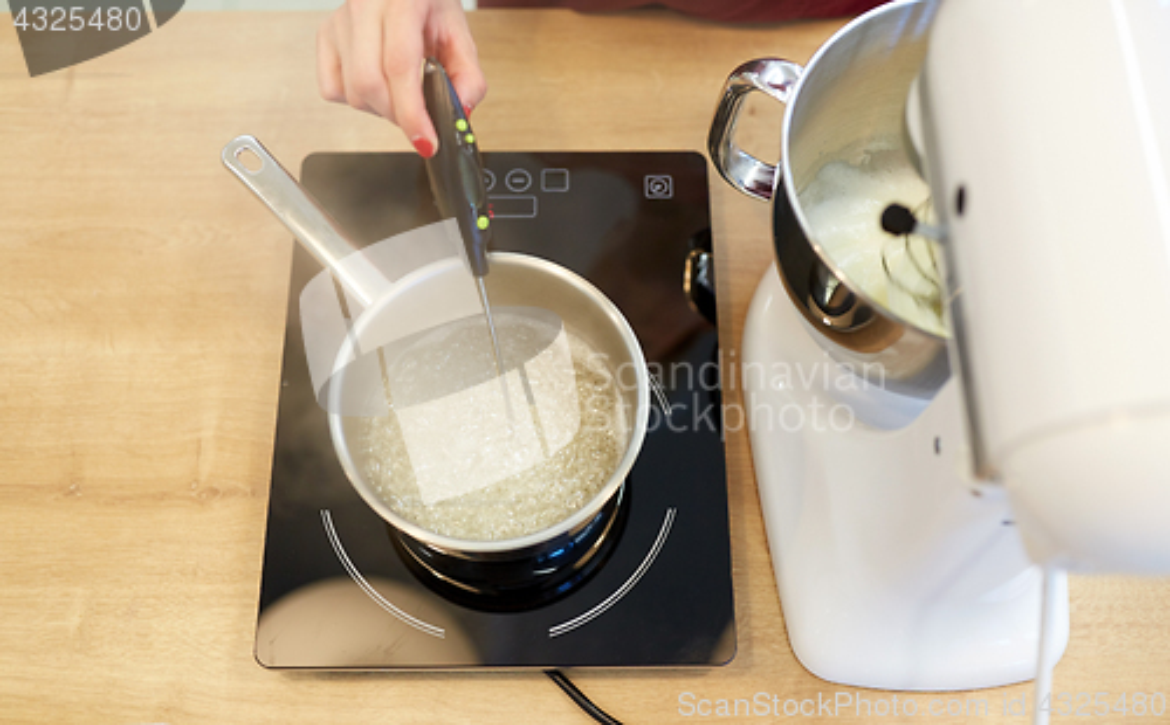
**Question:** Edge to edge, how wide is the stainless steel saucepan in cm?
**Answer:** 18 centimetres

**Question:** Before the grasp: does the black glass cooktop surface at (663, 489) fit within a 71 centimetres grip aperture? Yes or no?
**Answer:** yes

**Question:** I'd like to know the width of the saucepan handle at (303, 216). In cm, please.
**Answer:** 2 centimetres

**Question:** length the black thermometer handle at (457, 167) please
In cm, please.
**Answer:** 12 centimetres

